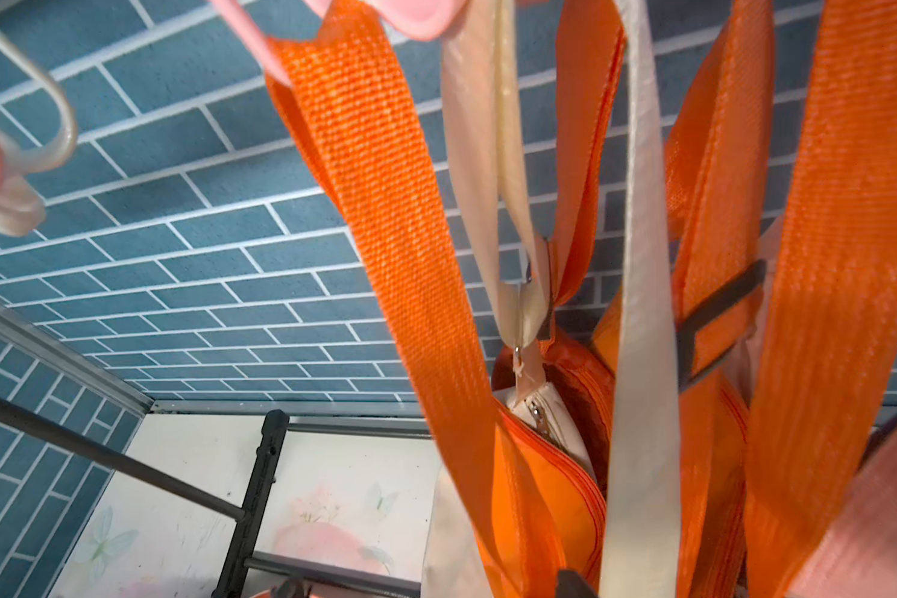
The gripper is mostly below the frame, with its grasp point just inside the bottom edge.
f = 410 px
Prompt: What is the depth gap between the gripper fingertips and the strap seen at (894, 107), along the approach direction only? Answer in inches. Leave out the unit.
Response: 1.4

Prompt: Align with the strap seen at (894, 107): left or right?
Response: right

